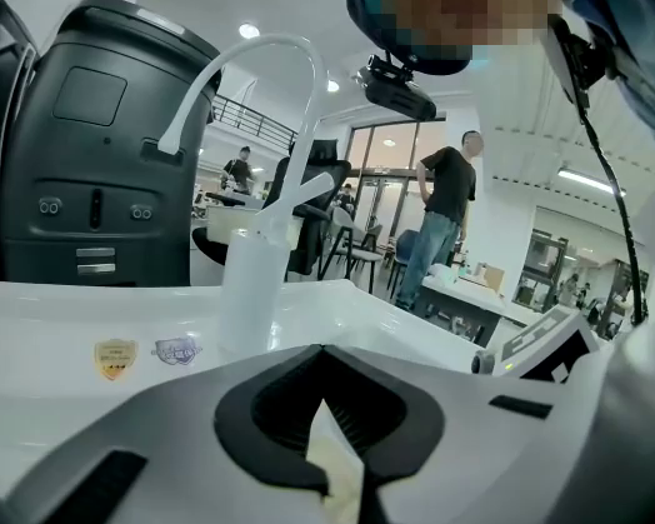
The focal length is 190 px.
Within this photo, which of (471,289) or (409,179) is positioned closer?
(471,289)

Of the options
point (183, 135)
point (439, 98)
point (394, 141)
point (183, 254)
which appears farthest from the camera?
point (394, 141)

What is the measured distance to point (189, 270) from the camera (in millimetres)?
533

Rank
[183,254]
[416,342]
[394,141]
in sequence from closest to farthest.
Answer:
[416,342]
[183,254]
[394,141]

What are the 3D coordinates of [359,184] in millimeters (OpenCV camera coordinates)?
(1047, -2508, 5799)

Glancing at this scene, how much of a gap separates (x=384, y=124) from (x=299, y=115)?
2.806 meters

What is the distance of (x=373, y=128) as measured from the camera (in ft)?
17.419

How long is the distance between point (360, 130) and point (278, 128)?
9.054 ft

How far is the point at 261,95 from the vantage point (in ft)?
14.239

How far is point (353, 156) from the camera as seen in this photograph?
5840 mm

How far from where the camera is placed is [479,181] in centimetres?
335.4

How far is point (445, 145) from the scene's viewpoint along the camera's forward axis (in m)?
3.732

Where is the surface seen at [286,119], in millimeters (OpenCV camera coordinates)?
(-1287, -4635, 5133)

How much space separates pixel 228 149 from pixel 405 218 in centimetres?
532.8

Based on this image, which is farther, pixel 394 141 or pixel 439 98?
pixel 394 141

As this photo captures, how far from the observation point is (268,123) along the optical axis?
188.97 inches

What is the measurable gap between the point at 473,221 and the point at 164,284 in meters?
4.849

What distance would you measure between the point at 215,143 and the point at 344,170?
17.097 ft

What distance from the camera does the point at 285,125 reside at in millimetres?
5184

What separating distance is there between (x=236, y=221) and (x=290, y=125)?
6.456m

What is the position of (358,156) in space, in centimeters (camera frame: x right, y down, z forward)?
(104.1, -347.9, 572.2)

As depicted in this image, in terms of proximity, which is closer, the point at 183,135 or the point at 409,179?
the point at 183,135

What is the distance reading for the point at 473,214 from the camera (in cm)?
349.8
